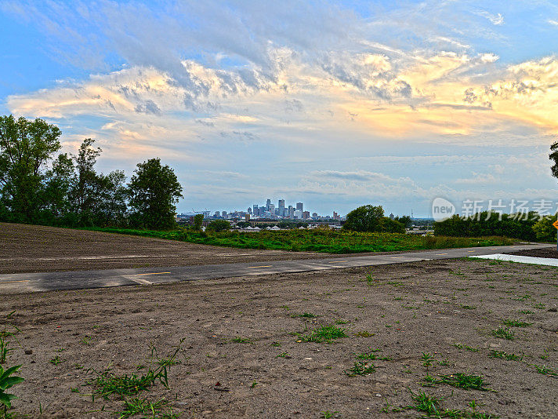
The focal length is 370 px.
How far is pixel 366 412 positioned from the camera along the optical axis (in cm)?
315

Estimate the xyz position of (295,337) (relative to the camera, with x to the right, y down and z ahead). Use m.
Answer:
(0.24, 1.82, 5.29)

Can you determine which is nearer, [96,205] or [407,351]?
[407,351]

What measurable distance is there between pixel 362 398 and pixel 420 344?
6.46 feet

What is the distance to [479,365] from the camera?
14.0ft

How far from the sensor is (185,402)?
3.30 metres

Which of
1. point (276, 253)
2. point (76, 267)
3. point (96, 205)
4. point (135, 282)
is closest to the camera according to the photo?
point (135, 282)

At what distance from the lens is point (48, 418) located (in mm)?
3040

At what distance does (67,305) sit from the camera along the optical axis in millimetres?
7338

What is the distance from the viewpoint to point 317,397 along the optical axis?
343cm

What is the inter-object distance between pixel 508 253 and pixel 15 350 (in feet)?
87.5

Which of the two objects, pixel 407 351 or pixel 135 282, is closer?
pixel 407 351

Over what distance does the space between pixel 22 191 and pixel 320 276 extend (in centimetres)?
4196

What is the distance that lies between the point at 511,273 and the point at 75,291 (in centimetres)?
1409

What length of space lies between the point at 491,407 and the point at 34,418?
12.5 ft

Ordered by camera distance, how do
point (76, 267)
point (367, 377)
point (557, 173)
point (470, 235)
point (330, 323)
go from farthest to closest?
1. point (470, 235)
2. point (557, 173)
3. point (76, 267)
4. point (330, 323)
5. point (367, 377)

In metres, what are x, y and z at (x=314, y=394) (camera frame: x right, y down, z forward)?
(0.34, 1.73, 3.49)

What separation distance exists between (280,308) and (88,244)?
20.1 meters

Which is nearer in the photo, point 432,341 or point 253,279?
point 432,341

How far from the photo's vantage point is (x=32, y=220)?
40053mm

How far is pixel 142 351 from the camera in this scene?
4633mm

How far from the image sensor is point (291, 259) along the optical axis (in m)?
18.1

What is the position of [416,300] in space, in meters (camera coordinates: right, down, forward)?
(3.07, 2.02, 8.22)
